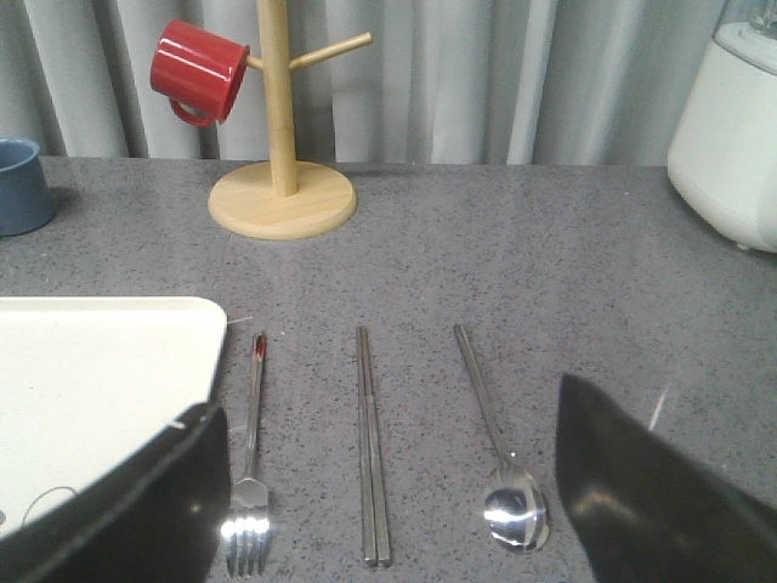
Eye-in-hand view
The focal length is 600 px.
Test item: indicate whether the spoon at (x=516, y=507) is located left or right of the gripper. Right for the spoon at (x=516, y=507).
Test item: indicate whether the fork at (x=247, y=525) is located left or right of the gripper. Left for the fork at (x=247, y=525).
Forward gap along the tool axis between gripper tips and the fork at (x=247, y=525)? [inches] Something like 6.4 inches.
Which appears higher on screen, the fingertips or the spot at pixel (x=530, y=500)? In the image, the fingertips appear higher than the spot at pixel (x=530, y=500).
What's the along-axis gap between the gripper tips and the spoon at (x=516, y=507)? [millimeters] 179 millimeters or so.
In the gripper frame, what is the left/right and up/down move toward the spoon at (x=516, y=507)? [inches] Go 2.8 inches to the right and 6.8 inches down.
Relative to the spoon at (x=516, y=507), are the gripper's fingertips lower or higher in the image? In the image, the gripper's fingertips appear higher than the spoon at (x=516, y=507).
